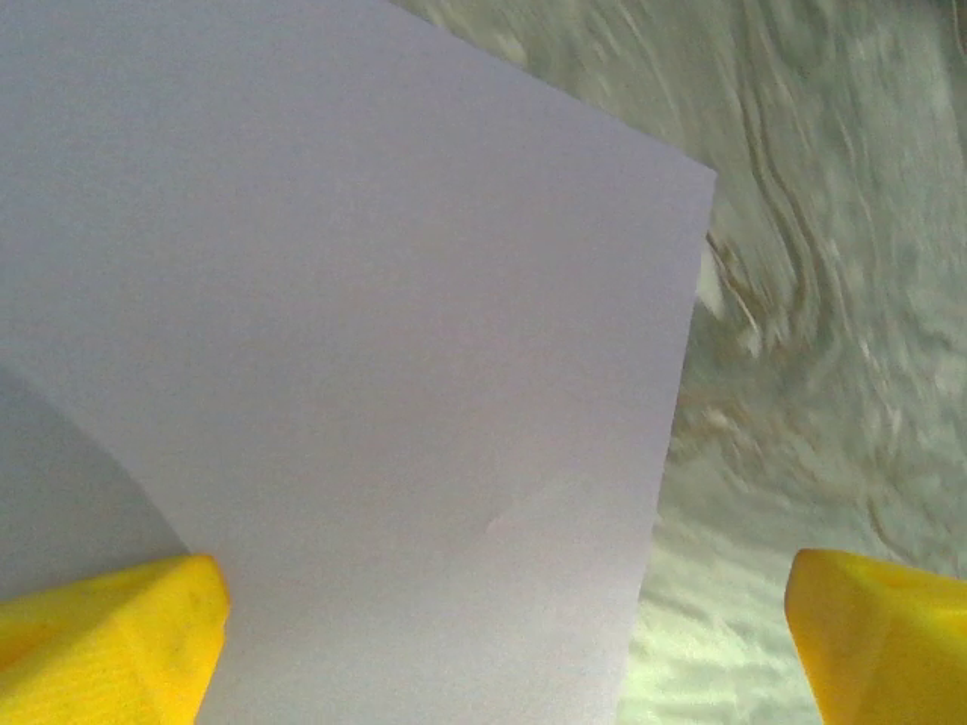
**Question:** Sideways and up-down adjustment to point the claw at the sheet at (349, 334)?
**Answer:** That's 2.6 cm to the left and 3.2 cm up.

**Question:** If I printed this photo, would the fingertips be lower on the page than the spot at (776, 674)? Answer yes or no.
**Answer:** No.

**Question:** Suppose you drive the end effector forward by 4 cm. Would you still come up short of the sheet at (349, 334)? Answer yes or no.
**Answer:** no

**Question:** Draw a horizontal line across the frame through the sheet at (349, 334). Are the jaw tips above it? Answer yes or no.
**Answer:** No.

